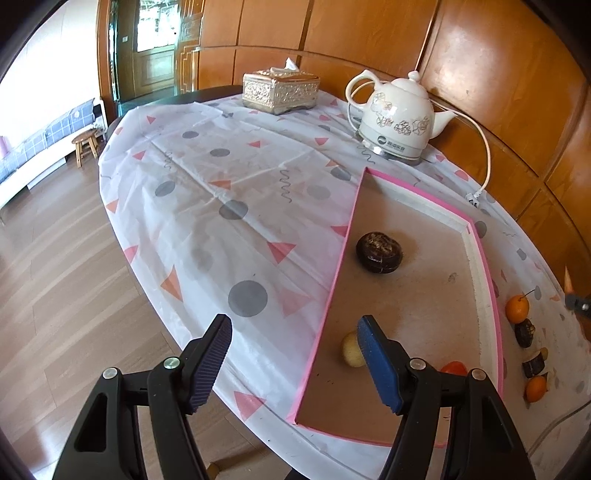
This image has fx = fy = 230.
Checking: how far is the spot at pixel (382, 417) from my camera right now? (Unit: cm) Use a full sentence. Relative to the camera, the spot at pixel (382, 417) sits at a depth of 12.6 cm.
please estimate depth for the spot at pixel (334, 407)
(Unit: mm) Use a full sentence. The camera is separated from the spot at pixel (334, 407) by 129 mm.
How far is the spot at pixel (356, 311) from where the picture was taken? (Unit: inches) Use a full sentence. The distance between the lens and the spot at pixel (356, 311) is 7.0 in.
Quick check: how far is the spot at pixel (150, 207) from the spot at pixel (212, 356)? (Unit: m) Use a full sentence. distance from the spot at pixel (150, 207) to the spot at pixel (212, 356) is roughly 0.216 m
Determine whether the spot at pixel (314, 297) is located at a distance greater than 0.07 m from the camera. Yes.
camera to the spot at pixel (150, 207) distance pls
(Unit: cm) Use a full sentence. Seen from the camera, the spot at pixel (150, 207) lies at a depth of 22.3 cm.
